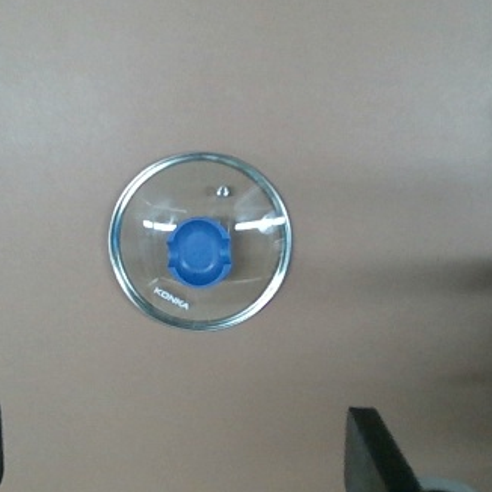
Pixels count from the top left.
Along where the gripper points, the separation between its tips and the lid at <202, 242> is 34.2 cm.
